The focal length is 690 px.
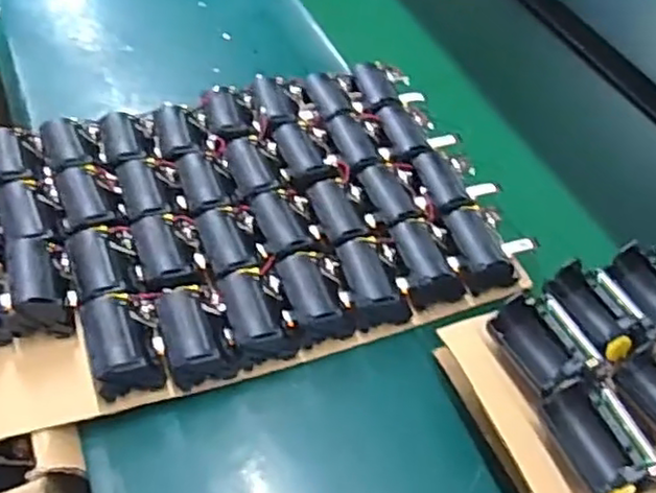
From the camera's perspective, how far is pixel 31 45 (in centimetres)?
78.5

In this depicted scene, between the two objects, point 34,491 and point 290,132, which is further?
point 290,132

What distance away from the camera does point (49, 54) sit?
0.779 meters

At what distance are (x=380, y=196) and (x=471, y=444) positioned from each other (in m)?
0.217

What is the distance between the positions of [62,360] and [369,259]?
9.51 inches

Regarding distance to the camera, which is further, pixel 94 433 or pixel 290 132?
pixel 290 132

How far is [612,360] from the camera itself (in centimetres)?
46.9

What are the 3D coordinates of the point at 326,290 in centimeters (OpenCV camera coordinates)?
(-0.1, 3.4, 53.2)

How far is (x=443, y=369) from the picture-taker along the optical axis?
533 mm

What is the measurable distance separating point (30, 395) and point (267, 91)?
0.358 m

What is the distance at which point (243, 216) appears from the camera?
594mm

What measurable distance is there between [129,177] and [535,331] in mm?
354

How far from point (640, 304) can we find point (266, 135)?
35.3 cm

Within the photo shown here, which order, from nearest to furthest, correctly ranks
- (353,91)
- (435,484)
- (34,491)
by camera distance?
1. (34,491)
2. (435,484)
3. (353,91)

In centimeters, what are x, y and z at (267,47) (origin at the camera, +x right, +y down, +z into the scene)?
(-6.9, -22.8, 79.6)

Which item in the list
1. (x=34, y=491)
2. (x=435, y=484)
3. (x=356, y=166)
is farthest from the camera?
(x=356, y=166)

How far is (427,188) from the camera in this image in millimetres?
609

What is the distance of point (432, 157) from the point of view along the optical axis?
62.9 centimetres

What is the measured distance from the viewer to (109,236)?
0.548 metres

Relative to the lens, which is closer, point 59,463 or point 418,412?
point 59,463

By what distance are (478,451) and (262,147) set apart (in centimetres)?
32.4

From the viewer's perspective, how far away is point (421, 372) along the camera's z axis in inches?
21.10

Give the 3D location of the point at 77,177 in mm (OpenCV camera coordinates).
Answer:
(-209, -58, 580)
